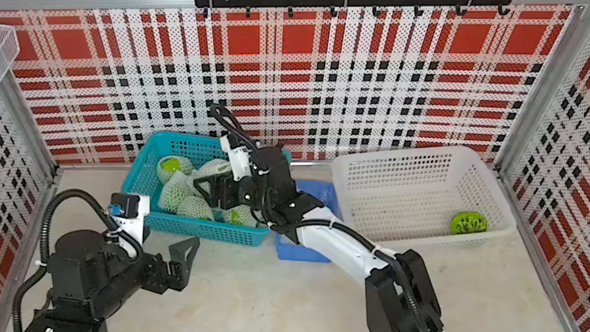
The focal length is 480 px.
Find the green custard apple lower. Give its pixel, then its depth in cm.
(463, 222), 103.0 cm
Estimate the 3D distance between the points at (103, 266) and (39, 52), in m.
0.651
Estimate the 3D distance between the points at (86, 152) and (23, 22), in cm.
36.7
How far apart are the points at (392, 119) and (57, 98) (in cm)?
80.4
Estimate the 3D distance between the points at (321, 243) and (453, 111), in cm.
62.5
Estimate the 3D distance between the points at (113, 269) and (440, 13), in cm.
80.1
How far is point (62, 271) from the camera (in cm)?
54.7
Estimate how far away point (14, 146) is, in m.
1.126
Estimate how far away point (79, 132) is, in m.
1.194
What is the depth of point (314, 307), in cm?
99.1
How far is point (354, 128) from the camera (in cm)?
121.8
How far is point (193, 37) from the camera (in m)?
1.004
